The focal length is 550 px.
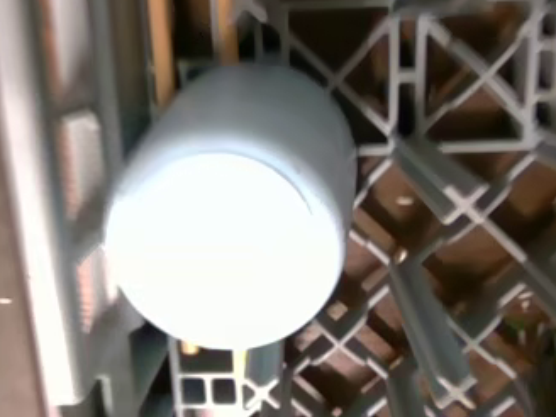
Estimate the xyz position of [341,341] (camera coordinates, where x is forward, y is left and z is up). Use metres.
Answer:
(0.227, -0.025, -0.053)

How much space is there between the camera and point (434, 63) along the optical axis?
8.07 inches

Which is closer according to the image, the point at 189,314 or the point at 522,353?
the point at 189,314

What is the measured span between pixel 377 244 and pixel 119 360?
0.11m

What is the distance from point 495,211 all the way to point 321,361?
0.332 feet

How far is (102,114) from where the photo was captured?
16.5 cm

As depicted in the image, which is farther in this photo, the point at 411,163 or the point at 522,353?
the point at 522,353

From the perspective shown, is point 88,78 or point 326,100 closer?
point 88,78

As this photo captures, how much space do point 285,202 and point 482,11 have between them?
12.8cm

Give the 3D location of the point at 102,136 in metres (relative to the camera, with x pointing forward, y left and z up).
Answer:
(0.165, 0.054, 0.022)

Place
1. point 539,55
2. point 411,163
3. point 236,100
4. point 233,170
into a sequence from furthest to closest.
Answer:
point 539,55
point 411,163
point 236,100
point 233,170

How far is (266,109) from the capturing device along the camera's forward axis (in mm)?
139

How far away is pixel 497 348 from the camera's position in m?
0.24

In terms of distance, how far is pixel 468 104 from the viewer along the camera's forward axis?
8.28 inches

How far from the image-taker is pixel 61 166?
5.48 inches

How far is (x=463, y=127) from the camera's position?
21.5 cm

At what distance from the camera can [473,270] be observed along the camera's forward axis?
0.24 metres

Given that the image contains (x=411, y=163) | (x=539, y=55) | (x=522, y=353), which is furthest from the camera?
(x=522, y=353)

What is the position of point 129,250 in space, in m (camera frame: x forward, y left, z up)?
(0.128, 0.035, -0.010)

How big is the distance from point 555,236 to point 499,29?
86mm

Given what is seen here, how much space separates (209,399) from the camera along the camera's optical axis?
0.25 m

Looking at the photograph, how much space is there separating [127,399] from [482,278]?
15.3cm

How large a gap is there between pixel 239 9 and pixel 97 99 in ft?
0.21
